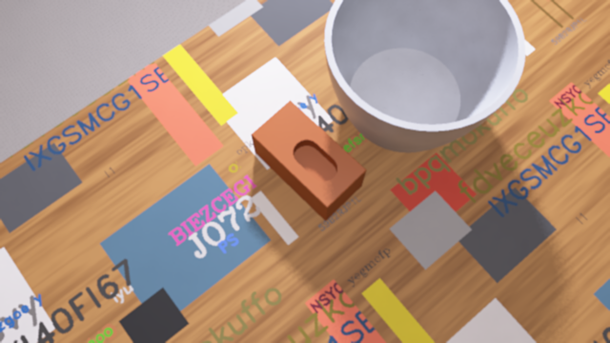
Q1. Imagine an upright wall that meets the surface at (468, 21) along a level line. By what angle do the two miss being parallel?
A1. 12 deg

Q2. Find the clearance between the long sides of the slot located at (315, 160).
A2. 2 cm

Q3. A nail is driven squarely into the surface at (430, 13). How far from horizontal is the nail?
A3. 14 deg

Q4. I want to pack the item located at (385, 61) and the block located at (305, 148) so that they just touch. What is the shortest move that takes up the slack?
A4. 2 cm

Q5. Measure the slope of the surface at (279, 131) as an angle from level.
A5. 0 deg

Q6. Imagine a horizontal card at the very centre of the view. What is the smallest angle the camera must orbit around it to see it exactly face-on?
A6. 20 deg

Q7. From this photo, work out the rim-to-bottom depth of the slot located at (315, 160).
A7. 1 cm

